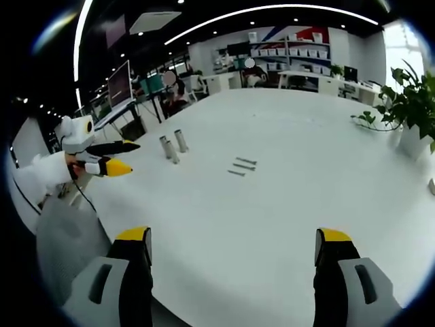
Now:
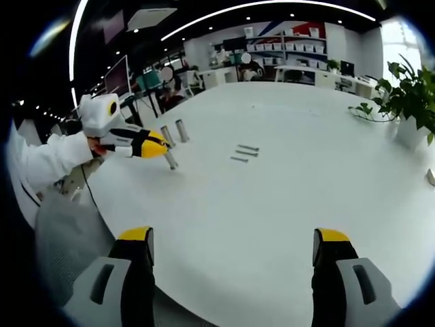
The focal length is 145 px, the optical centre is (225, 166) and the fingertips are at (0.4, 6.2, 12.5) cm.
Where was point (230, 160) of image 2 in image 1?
[227, 173]
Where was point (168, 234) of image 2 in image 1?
[168, 240]
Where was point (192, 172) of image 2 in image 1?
[189, 185]
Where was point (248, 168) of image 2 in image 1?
[246, 181]
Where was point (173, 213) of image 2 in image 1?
[171, 224]
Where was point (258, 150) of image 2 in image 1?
[256, 164]
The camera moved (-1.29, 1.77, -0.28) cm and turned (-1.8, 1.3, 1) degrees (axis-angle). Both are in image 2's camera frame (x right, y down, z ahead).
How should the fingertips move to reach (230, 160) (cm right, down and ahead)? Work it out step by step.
Match in image 1: (227, 173)
Lens distortion: small
Corrected for the turn = (227, 173) rotated by (1.8, -1.3, -1) degrees = (224, 168)
Parallax in y = 168 − 160 = 8 px, too small to triangulate
Estimated depth ≈ 30.0 cm
Right of the camera ≈ 1.0 cm
Down from the camera ≈ -1.4 cm
From the fingertips = (right, down, depth) − fingertips = (1.0, -1.4, 30.0) − (0.4, 6.2, 12.5) = (0.6, -7.6, 17.5) cm
Would the fingertips close on that exact spot? no
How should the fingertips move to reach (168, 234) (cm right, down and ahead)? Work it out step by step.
Match in image 1: (168, 240)
Lens distortion: too large to triangulate
Estimated depth ≈ 19.5 cm
Right of the camera ≈ -8.9 cm
Down from the camera ≈ 10.4 cm
From the fingertips = (right, down, depth) − fingertips = (-8.9, 10.4, 19.5) − (0.4, 6.2, 12.5) = (-9.3, 4.2, 7.0) cm
Would the fingertips close on that exact spot? no
